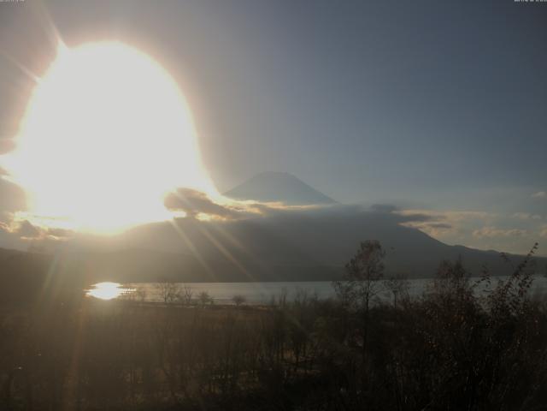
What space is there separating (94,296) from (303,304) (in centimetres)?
1963

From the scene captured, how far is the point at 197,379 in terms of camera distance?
21531 mm

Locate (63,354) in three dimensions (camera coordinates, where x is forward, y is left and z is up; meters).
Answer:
(18.92, 8.66, -6.15)

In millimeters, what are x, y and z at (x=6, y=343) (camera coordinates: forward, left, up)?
(18781, 10936, -5652)

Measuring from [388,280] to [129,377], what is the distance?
25918mm

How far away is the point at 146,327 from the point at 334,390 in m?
18.4

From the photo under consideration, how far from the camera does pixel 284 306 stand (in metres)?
40.2

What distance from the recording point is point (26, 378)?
54.1 feet

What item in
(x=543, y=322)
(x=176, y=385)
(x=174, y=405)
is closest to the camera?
(x=543, y=322)

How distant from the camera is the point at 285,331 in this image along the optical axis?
32.2m

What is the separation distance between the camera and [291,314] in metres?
36.4

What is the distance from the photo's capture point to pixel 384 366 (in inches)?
297

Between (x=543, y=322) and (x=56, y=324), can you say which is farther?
(x=56, y=324)

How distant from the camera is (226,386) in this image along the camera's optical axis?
2084cm

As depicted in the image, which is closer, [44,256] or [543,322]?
[543,322]

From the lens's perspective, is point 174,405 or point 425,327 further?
point 174,405

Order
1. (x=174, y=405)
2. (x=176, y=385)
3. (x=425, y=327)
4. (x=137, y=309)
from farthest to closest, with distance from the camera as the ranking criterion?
(x=137, y=309) > (x=176, y=385) > (x=174, y=405) > (x=425, y=327)

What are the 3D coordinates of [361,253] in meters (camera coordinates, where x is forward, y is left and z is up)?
(35.19, -6.72, -3.70)

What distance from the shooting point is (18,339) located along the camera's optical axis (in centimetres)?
1892

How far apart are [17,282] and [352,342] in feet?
77.9

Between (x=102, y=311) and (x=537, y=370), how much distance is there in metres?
24.8

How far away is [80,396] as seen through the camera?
62.0 ft

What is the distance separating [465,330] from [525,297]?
122 cm
